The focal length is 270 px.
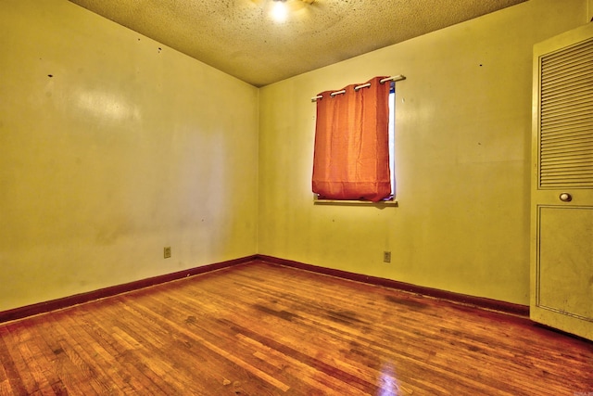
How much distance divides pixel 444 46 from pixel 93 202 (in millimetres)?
3508

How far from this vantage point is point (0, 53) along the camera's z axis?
1949 millimetres

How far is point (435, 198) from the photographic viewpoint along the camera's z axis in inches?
100

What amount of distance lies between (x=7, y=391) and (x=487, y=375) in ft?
7.74

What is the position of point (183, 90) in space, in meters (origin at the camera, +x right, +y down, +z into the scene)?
(-1.28, -1.22, 3.06)

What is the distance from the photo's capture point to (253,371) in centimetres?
143

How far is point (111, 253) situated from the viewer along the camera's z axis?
8.18 feet

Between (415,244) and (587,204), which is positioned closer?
(587,204)

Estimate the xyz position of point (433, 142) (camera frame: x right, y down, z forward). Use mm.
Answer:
(1307, -532, 2570)

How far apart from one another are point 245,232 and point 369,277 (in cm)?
181

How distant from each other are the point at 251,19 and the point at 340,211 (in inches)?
83.8

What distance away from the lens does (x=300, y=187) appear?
3547 millimetres

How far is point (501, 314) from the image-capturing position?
2.16 m

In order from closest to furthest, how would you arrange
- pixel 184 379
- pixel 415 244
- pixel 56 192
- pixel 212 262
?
1. pixel 184 379
2. pixel 56 192
3. pixel 415 244
4. pixel 212 262

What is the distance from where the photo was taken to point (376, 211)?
9.48 ft

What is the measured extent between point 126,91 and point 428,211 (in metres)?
3.13

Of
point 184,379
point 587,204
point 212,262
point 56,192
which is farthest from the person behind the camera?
point 212,262

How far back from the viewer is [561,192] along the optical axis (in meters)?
1.81

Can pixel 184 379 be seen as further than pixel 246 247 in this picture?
No

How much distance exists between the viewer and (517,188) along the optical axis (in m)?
2.19

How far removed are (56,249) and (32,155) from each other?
0.75 m

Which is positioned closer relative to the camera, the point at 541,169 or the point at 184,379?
the point at 184,379

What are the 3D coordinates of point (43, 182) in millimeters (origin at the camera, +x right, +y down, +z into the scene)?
(-1994, -124, 2115)
